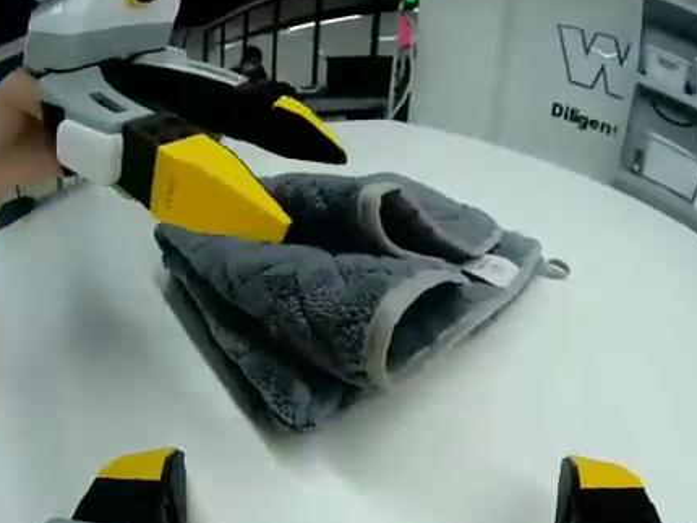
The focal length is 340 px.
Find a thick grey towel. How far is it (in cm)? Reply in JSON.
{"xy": [326, 316], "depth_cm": 10.6}
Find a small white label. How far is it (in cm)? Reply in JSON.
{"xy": [488, 267], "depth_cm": 21.1}
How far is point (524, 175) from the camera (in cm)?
56.8
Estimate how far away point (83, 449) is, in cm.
11.1
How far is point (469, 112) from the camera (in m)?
2.202
